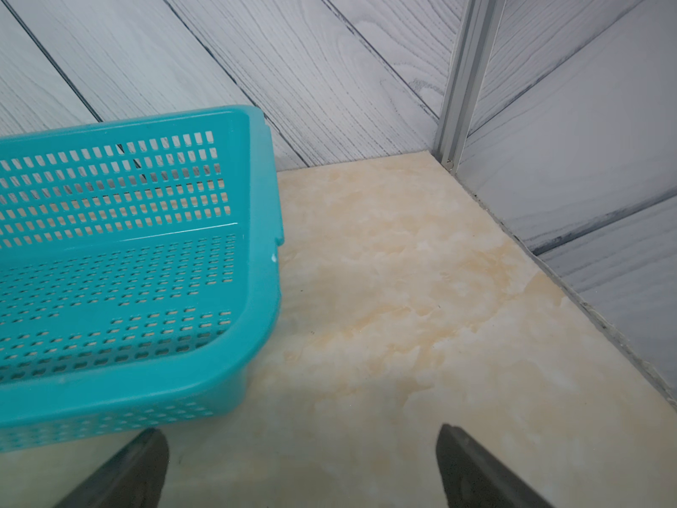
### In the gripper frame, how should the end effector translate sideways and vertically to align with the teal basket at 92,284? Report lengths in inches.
left by 7.8 inches; down by 1.6 inches

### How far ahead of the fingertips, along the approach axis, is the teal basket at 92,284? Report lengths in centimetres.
16.7 centimetres

